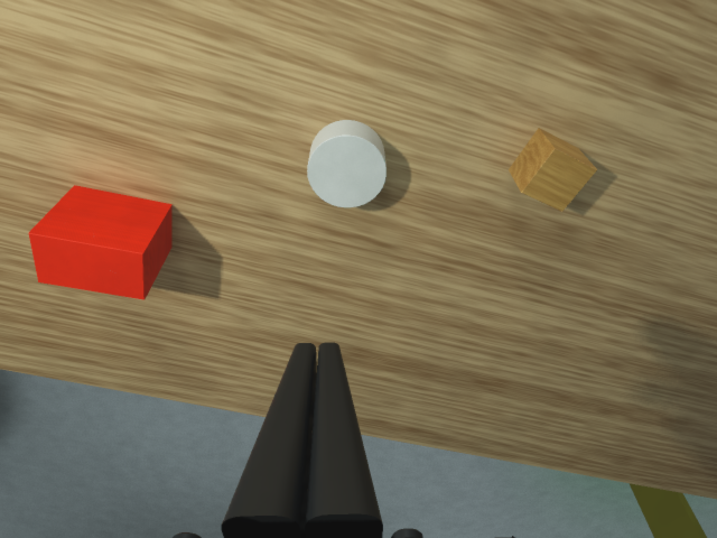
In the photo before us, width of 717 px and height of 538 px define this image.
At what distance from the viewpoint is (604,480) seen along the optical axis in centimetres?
227.3

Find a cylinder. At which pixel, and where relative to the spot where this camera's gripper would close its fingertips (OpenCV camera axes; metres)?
(346, 164), offset (0.003, -0.098, 0.213)

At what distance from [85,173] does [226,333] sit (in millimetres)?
192

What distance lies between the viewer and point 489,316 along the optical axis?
0.47 metres

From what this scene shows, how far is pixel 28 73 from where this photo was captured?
0.34m

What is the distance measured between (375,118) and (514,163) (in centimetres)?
11.2

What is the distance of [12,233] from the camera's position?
1.357ft

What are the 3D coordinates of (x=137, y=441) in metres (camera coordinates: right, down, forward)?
(-0.930, 0.723, 2.064)

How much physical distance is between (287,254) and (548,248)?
227mm

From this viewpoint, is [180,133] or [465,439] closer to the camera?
[180,133]

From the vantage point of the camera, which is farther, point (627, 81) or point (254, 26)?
point (627, 81)

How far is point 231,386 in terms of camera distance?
1.754ft

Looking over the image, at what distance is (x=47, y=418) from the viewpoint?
1967 mm

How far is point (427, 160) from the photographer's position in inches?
14.79

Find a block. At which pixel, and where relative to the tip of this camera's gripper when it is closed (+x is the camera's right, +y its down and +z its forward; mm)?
[551, 169], offset (145, -92, 208)

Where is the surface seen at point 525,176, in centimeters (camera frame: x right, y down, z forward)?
(12.0, -6.6, 35.2)

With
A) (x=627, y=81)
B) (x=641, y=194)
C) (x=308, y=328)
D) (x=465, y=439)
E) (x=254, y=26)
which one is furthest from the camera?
(x=465, y=439)

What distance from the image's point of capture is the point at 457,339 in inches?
19.40

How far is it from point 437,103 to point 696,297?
1.046ft
